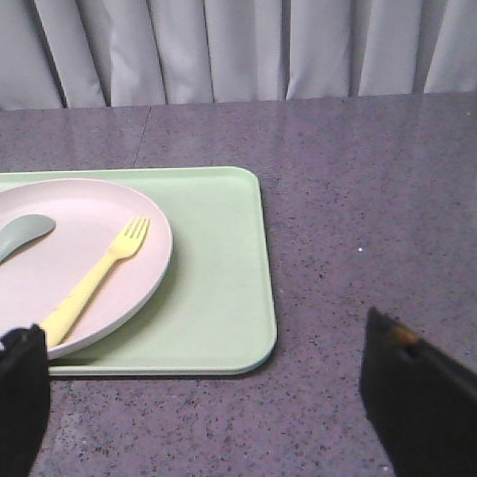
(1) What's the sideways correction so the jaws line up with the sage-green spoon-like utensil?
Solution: 15.9 cm left.
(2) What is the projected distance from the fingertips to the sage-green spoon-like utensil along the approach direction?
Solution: Roughly 32.7 cm.
